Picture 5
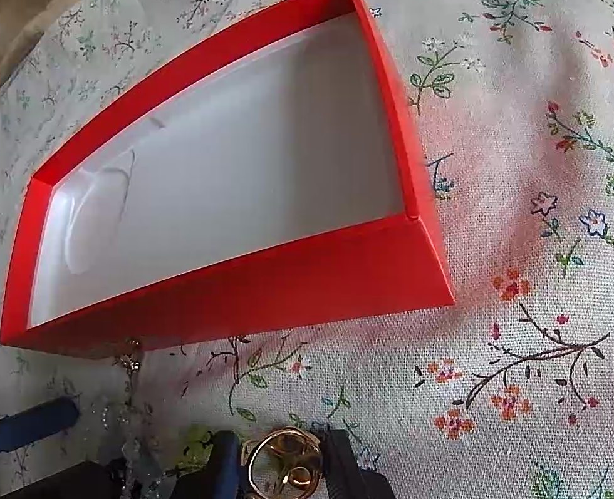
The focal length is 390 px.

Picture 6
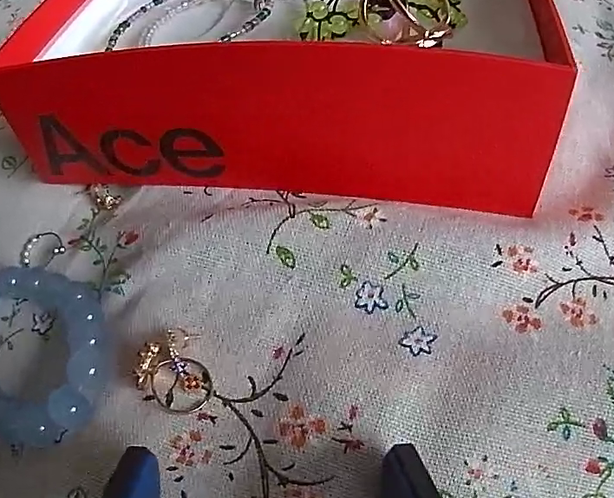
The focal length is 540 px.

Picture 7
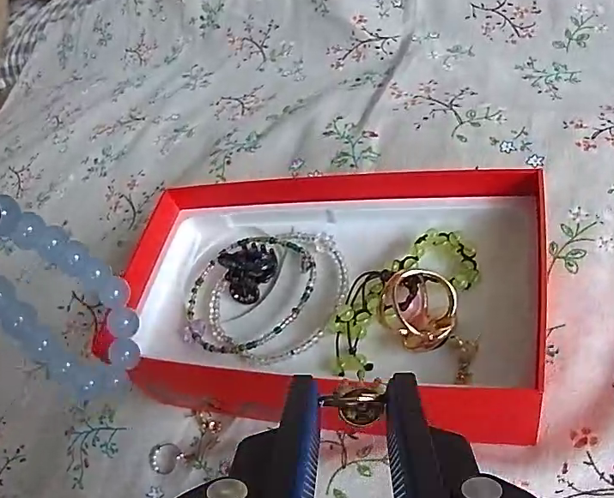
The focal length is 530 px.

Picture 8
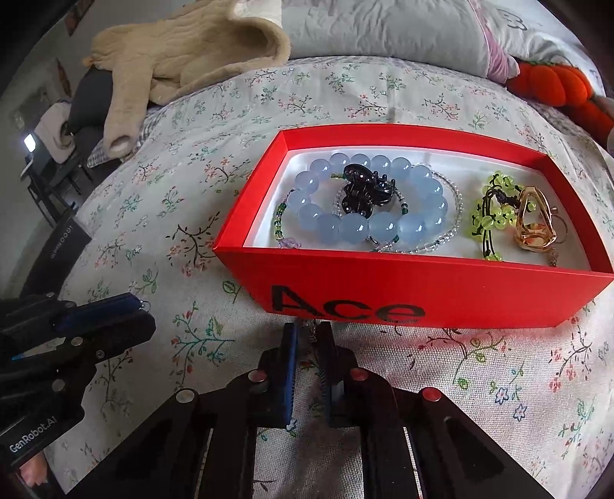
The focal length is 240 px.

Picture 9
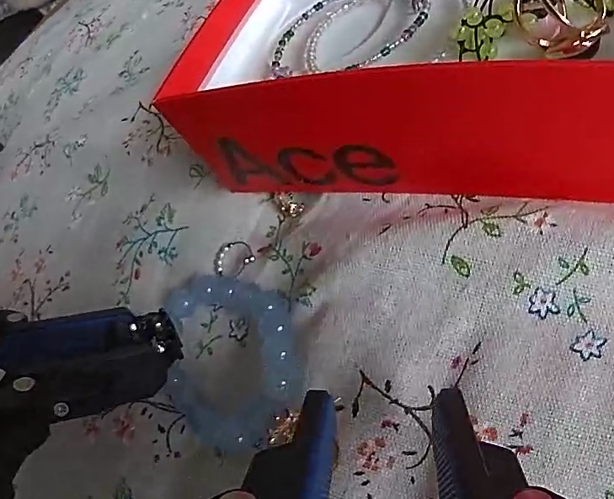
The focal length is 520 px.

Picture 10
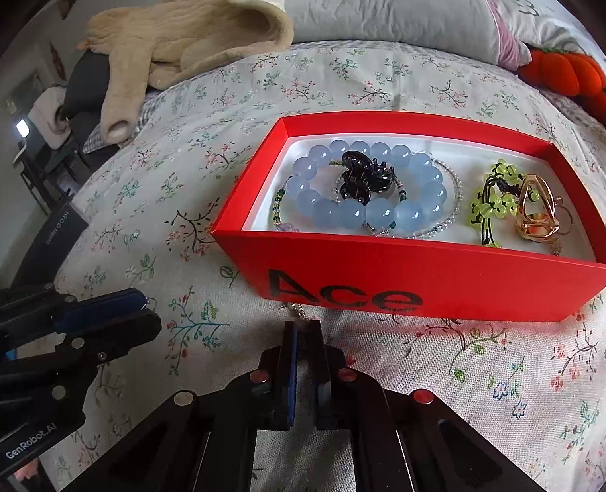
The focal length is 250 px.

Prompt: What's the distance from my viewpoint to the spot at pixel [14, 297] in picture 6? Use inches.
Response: approx. 6.5 inches

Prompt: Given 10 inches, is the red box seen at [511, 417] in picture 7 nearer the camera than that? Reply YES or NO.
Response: YES

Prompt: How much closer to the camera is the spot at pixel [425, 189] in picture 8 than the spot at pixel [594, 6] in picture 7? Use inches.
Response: 8.6 inches

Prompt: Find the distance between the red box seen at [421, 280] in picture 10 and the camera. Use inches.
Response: approx. 3.0 inches

